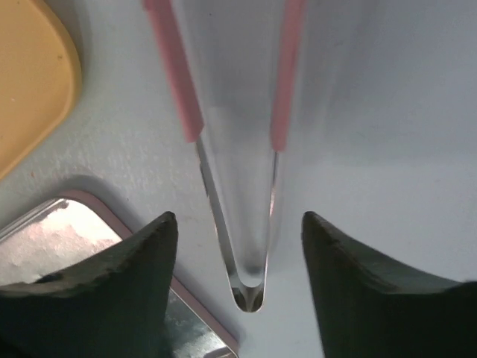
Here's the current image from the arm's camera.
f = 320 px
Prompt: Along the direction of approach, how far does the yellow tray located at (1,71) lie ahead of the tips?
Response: 6.2 centimeters

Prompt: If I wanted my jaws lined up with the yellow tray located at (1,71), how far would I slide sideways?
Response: Left: 11.9 centimeters

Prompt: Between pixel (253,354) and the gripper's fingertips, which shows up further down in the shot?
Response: Pixel (253,354)

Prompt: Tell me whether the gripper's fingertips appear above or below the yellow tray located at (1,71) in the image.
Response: Below

